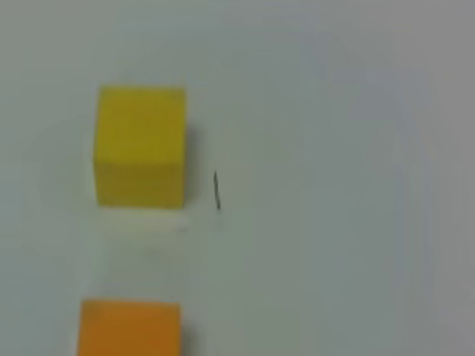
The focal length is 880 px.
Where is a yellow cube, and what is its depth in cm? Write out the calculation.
Pixel: (138, 160)
Endpoints: (138, 206), (141, 87)
Size in the image = √((141 - 138)² + (206 - 87)²) = 119 px
True size ≈ 4.8 cm
Distance = focal length · true size / size in the image = 880 · 4.8 / 119 = 35.5 cm
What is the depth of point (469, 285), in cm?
35.0
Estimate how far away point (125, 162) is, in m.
0.34
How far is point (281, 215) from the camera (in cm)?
36.7
